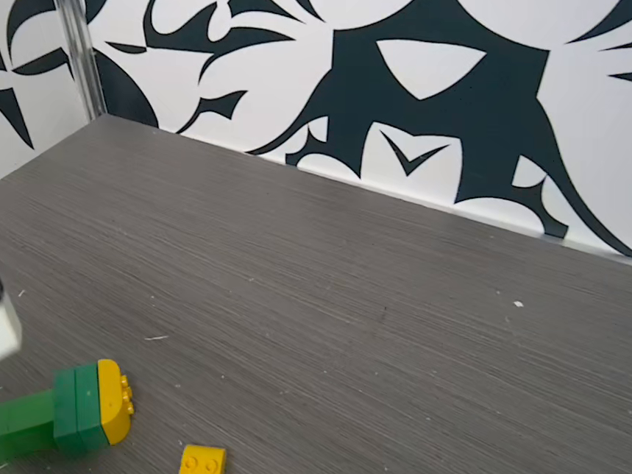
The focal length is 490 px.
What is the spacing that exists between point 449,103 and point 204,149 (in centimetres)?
35.1

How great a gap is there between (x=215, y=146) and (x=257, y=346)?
0.381 metres

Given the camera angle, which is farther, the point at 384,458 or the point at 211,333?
the point at 211,333

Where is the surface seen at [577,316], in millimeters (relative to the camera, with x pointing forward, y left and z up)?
(517, -227, -67)

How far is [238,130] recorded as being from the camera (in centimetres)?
78.2

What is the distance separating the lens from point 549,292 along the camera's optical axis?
53.7cm

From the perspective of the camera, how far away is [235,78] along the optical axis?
73.4cm

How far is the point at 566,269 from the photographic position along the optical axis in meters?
0.564

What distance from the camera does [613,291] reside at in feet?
1.782

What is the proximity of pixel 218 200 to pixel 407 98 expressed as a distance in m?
0.263

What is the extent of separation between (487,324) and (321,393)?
17.0cm

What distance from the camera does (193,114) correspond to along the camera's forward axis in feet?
2.646

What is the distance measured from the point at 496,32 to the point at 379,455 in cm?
40.8

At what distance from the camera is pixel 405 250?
1.902 feet

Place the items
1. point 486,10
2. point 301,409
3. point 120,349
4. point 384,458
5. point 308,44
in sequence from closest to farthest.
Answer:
point 384,458 → point 301,409 → point 120,349 → point 486,10 → point 308,44

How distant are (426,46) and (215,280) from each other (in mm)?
340

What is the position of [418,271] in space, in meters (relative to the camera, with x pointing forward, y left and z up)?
(0.555, -0.099, -0.033)

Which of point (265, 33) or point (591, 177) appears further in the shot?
point (265, 33)

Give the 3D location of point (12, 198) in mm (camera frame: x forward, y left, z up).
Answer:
(662, 456, 54)

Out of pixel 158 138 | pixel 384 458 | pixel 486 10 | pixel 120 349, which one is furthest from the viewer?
pixel 158 138

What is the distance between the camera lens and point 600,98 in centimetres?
55.7

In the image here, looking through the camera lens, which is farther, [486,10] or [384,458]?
[486,10]

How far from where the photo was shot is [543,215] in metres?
0.639
